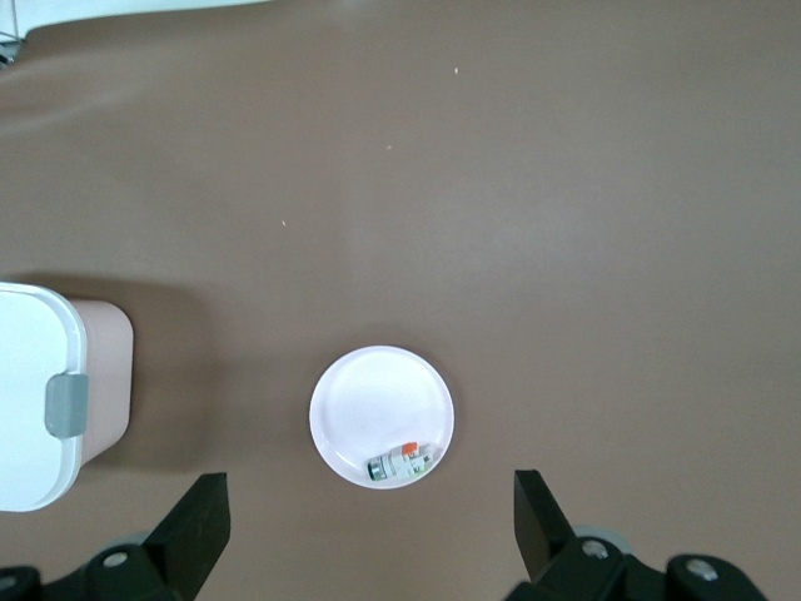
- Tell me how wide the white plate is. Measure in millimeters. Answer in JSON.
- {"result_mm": 185}
